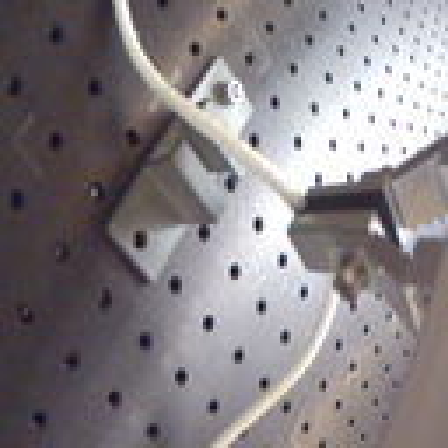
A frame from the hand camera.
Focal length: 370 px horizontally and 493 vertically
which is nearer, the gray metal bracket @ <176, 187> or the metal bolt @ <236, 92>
gray metal bracket

